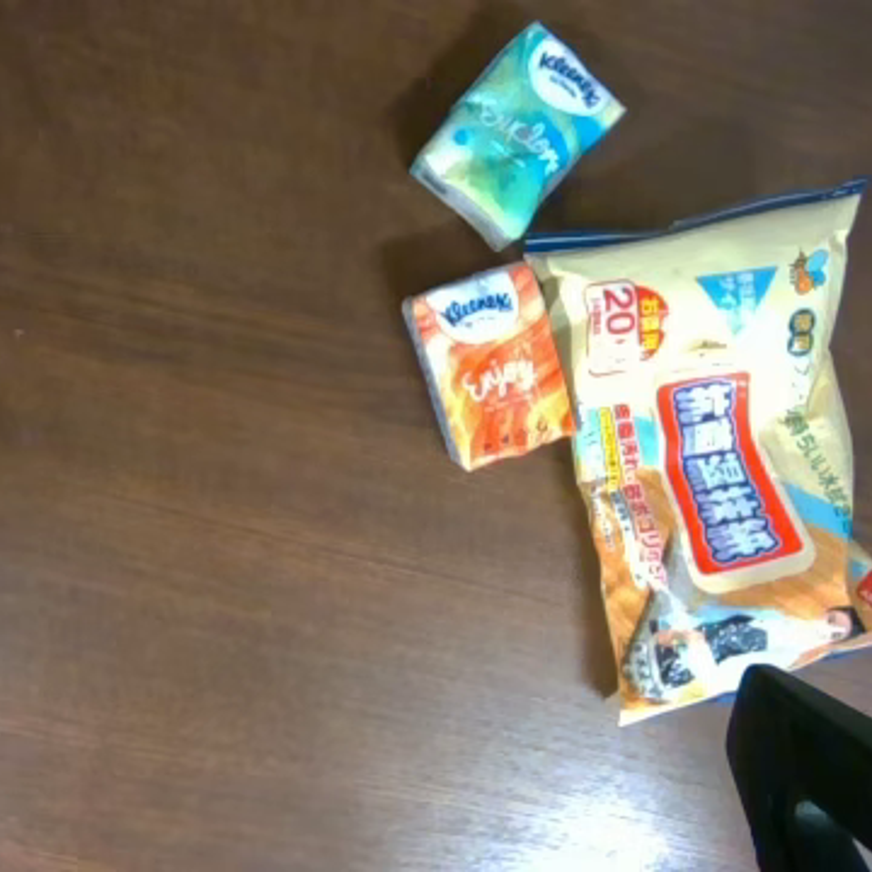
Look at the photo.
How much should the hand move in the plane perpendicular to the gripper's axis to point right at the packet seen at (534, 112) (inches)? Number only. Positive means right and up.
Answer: [3, 2]
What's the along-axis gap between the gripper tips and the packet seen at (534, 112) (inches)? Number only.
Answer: 11
